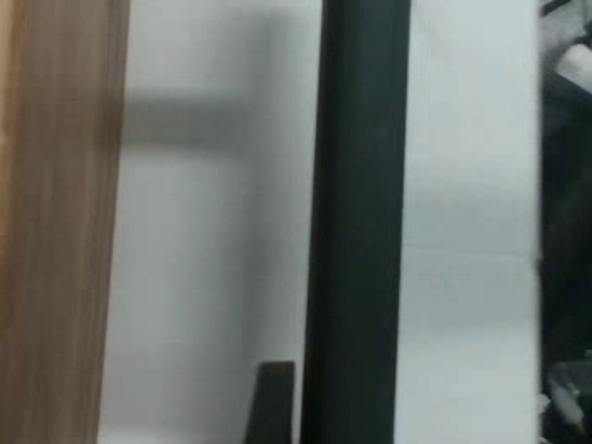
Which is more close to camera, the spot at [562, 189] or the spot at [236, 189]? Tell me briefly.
Going with the spot at [236, 189].
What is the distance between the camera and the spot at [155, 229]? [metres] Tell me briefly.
Roughly 0.250 metres.
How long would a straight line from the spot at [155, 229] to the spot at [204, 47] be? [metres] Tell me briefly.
Straight line: 0.047 metres.
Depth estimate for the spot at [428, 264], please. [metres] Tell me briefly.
About 0.250 metres.
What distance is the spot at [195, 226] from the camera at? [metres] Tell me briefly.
0.250 metres from the camera.
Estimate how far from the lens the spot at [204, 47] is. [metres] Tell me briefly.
It's roughly 0.255 metres from the lens.
